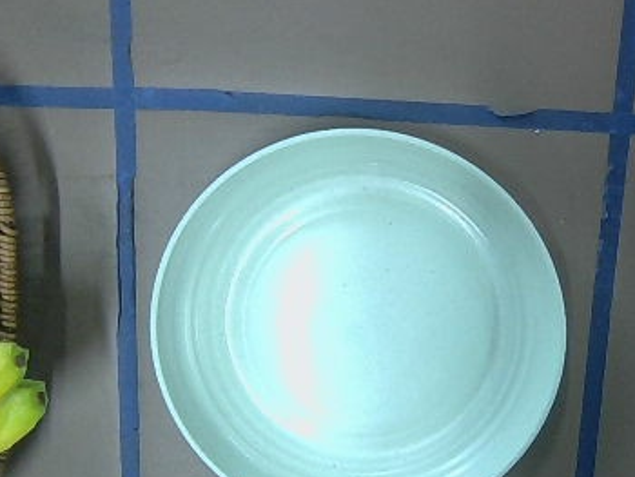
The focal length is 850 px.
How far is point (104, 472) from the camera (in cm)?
44.8
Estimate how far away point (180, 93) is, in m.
0.406
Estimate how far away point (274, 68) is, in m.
0.403
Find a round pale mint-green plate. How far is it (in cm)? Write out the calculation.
Position in the image: (358, 316)
Edge pixels: (212, 184), (502, 474)
Size in pixels = √((502 − 212)² + (474 − 184)²) = 410 px
Actual size ≈ 19.8 cm
Depth = focal length × actual size ÷ size in pixels = 850 × 19.8 ÷ 410 = 41.0 cm
